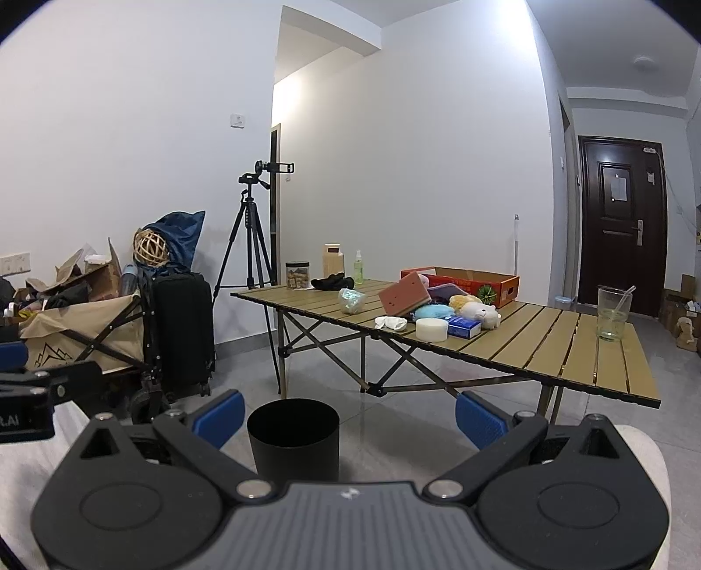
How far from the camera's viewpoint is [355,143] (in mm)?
2608

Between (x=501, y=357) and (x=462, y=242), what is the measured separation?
179.4cm

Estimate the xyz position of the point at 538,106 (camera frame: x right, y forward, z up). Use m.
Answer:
(1.184, 1.489, 1.330)

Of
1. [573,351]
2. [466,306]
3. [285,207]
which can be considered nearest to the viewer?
[573,351]

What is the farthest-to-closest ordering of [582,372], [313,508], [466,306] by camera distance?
[466,306]
[582,372]
[313,508]

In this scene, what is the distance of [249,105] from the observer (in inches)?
62.09

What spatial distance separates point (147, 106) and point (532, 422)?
190.6cm

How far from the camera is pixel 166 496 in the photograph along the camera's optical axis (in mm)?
48

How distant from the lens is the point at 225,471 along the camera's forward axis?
0.203 feet

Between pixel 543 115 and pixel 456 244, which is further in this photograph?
pixel 456 244

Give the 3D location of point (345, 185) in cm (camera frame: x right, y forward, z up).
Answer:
(-5.6, 278.8, 118.8)

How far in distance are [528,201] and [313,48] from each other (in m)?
2.684

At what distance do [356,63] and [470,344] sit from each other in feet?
10.080

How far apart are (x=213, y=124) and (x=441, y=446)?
6.238 ft

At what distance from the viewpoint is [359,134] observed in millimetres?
2558

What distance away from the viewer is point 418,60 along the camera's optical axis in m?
1.976

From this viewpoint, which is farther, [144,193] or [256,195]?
[256,195]

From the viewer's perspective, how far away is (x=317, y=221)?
315.4cm

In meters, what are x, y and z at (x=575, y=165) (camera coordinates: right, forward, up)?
(2.643, 2.875, 1.792)

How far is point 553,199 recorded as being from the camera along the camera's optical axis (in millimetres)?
1600

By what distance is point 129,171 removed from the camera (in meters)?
1.210

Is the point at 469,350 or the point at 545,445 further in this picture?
the point at 469,350

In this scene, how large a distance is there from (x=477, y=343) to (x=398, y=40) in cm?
284.7
